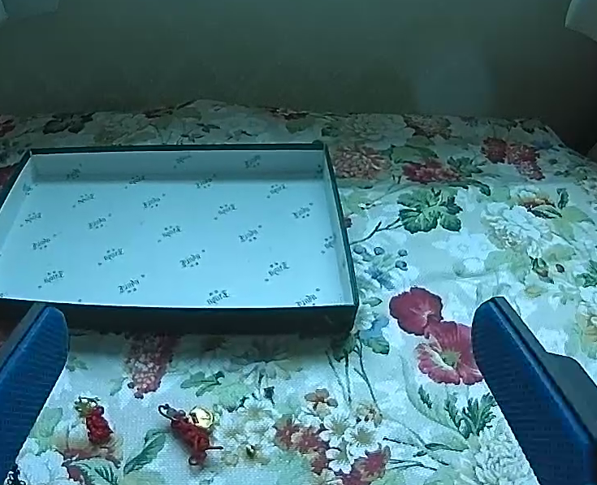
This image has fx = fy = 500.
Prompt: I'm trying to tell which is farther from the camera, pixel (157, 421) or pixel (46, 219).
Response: As for pixel (157, 421) and pixel (46, 219), the farther away is pixel (46, 219).

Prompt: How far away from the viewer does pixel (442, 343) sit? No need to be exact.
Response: As far as I can tell, pixel (442, 343) is 384 mm from the camera.

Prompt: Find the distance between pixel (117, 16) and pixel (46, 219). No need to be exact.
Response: The distance of pixel (117, 16) from pixel (46, 219) is about 321 mm.

